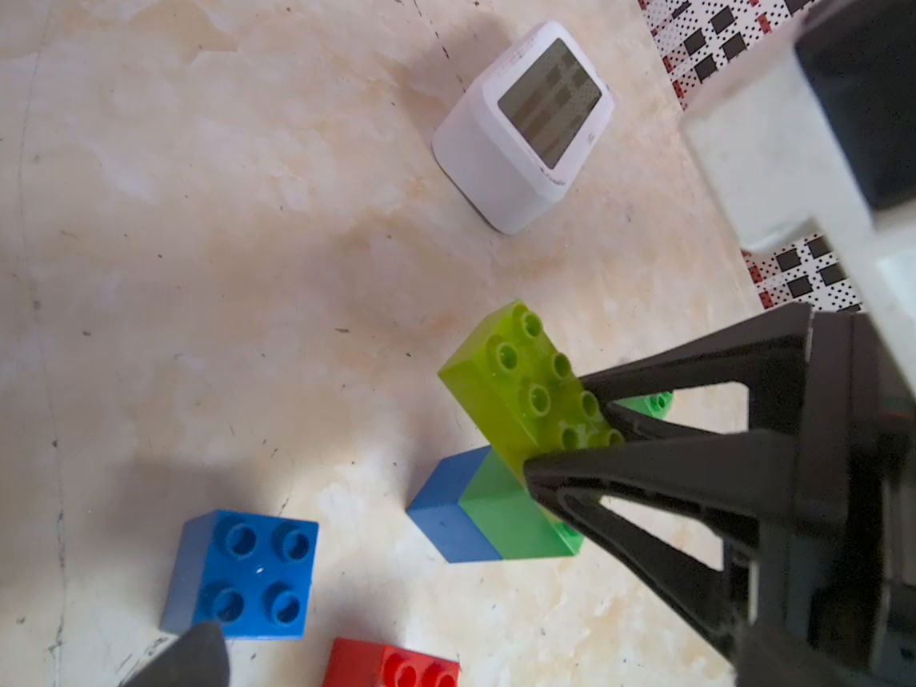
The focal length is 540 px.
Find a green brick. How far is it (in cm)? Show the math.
Position in the image: (508, 377)
Edges: (480, 431), (571, 368)
Size in the image = √((571 − 480)² + (431 − 368)²) = 111 px
Actual size ≈ 3.5 cm
Distance from the camera = focal length × actual size / size in the image = 540 × 3.5 / 111 = 17.0 cm
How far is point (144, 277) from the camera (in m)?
0.196
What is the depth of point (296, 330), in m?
0.228
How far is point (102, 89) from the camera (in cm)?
20.6
